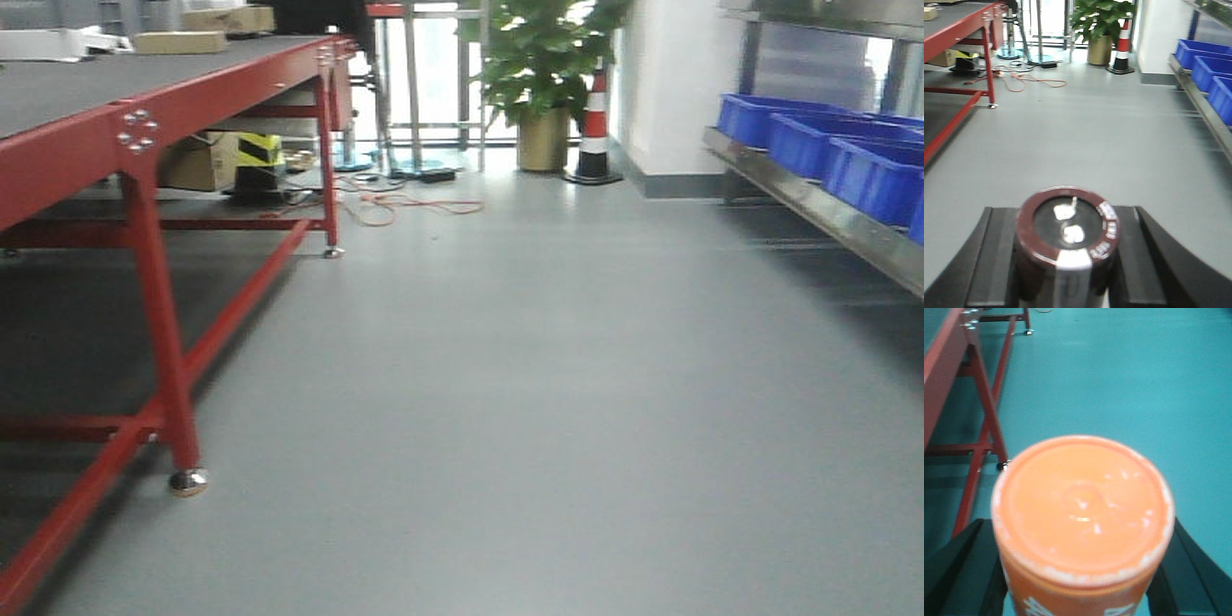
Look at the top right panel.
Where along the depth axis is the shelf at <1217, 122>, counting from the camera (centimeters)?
179.8 centimeters or so.

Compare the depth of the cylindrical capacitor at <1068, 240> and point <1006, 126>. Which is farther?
I think point <1006, 126>.

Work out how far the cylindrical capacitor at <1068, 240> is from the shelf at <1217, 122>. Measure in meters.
I'd say 1.885 meters.

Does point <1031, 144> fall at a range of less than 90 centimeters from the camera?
No.

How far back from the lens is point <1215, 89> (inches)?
The camera is 75.2 inches from point <1215, 89>.

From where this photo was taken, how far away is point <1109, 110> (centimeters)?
Roughly 261.6 centimeters.

